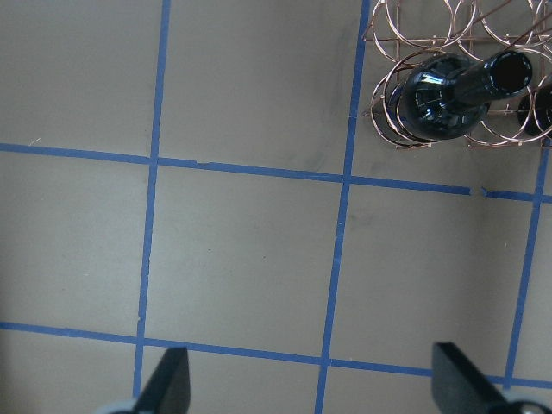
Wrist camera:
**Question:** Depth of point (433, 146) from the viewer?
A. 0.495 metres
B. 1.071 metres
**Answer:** A

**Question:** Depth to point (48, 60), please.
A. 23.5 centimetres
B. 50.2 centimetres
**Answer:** B

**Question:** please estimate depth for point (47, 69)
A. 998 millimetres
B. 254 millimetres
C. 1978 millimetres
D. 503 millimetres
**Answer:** D

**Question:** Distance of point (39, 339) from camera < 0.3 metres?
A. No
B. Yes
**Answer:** A

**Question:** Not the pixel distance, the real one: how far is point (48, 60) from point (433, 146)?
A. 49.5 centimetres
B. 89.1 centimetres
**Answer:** A

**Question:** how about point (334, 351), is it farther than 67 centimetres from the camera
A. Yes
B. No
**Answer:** B

